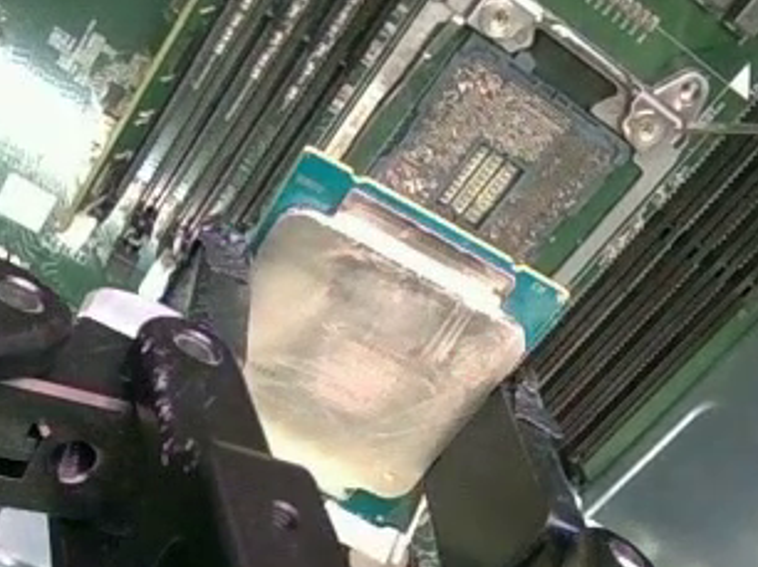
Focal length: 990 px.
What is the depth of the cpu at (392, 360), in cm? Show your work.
Real size ≈ 4.0 cm
Edge pixels: (249, 277), (474, 408)
Size in pixels = sqrt((474 - 249)^2 + (408 - 277)^2) = 260 px
Depth = focal length * real size / size in pixels = 990 * 4.0 / 260 = 15.2 cm
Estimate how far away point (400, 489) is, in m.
0.16
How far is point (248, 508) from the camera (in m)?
0.09
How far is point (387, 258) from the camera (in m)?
0.14
